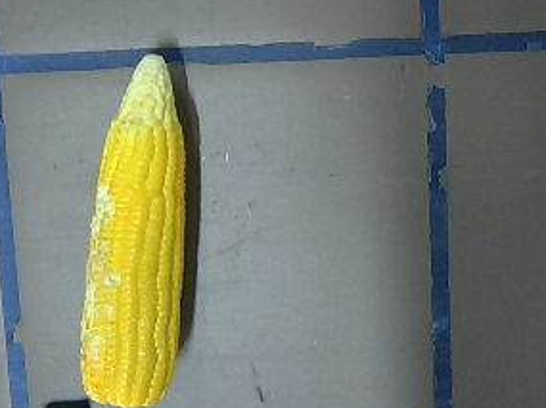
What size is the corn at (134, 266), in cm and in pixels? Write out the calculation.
Real span ≈ 18.0 cm
Opposite edges: (125, 407), (150, 55)
Span in the image = √((150 − 125)² + (407 − 55)²) = 353 px
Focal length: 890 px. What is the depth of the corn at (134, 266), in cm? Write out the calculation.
Depth = focal length × real span / span in the image = 890 × 18.0 / 353 = 45.4 cm
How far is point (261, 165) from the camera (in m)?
0.482
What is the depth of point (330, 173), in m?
0.481
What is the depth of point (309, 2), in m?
0.468
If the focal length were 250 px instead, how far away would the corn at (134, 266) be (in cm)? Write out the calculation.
Depth = focal length × real span / span in the image = 250 × 18.0 / 353 = 12.7 cm
